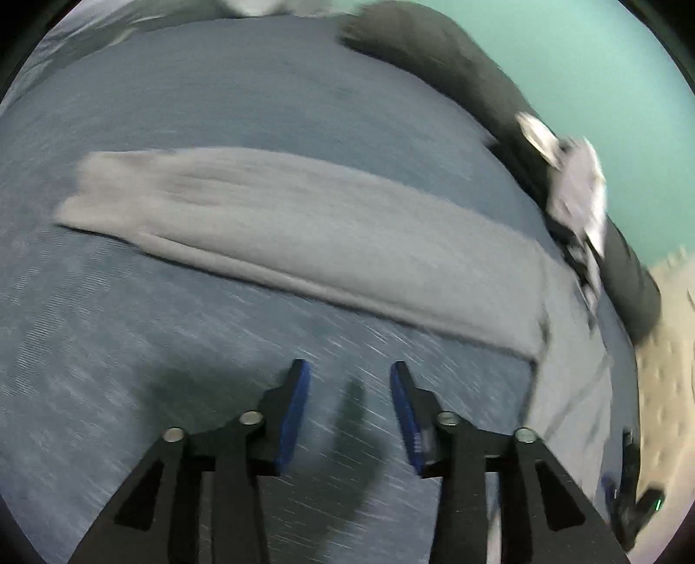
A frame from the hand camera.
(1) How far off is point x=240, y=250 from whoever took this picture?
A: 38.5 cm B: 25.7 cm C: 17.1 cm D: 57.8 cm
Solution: C
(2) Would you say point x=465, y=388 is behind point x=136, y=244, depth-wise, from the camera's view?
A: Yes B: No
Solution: A
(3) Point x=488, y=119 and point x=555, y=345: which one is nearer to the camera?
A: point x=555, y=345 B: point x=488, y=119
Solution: A
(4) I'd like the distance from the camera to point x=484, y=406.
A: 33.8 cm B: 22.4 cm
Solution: B
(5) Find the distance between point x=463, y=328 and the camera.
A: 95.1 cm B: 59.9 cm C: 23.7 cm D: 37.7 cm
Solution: C
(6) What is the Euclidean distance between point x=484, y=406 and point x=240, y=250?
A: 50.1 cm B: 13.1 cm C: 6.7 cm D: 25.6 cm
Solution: D
